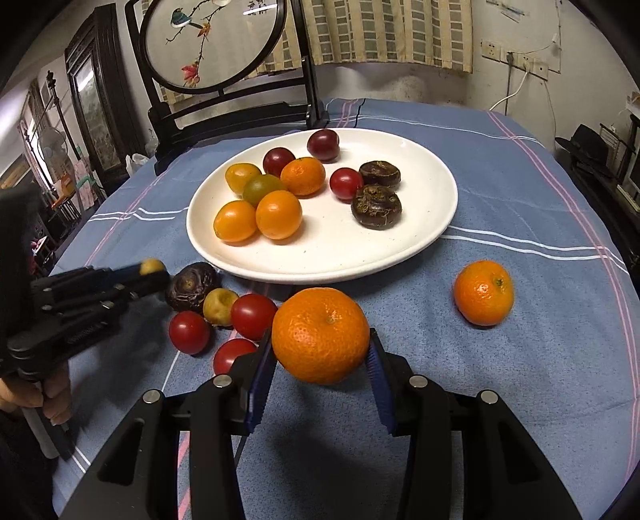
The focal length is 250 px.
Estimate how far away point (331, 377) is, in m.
0.095
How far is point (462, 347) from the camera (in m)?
0.131
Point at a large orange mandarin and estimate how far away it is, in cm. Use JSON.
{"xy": [319, 329], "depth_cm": 9.7}
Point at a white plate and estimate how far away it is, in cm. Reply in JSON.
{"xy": [334, 248], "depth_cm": 19.0}
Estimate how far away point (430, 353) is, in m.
0.132
